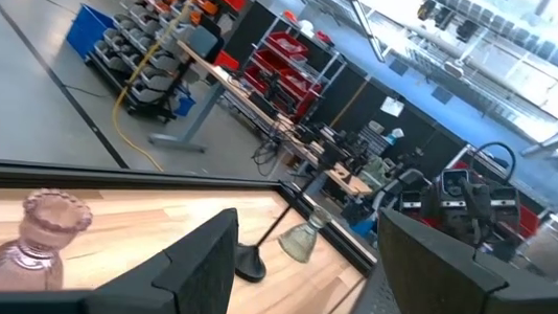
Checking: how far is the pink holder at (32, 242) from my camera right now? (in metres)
Looks like 0.198m.
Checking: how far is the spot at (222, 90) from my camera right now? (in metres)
Looks like 2.844m.
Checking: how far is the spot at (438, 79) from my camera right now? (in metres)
Looks like 4.506m.
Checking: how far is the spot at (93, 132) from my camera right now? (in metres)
Looks like 2.310m.
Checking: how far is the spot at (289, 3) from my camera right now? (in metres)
Looks like 5.292m.
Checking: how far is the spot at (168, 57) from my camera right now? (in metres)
Looks like 2.915m.
